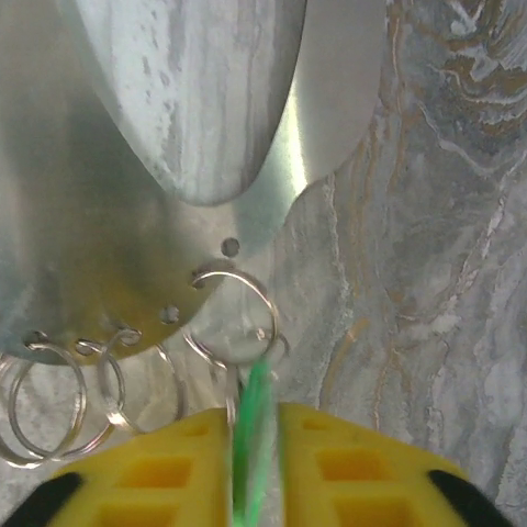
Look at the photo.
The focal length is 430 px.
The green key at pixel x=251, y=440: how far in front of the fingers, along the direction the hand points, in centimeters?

0.7cm

